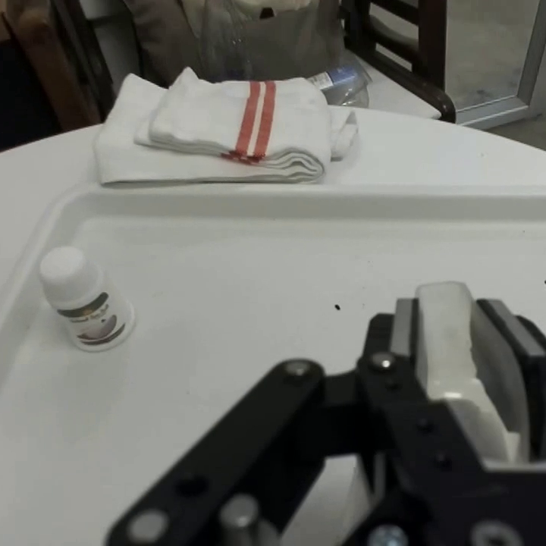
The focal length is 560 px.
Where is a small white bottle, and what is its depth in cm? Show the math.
Position in the image: (91, 305)
Edges: (45, 255), (118, 343)
Span in the image = √((118 − 45)² + (343 − 255)²) = 114 px
Physical span ≈ 7.5 cm
Distance = focal length × physical span / span in the image = 560 × 7.5 / 114 = 36.8 cm
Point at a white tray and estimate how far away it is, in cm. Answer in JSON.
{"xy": [256, 270], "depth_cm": 42.1}
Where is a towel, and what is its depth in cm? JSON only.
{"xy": [132, 161], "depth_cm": 44.3}
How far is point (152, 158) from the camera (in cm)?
44.4
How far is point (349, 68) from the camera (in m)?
0.78
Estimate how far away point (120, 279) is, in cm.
42.2
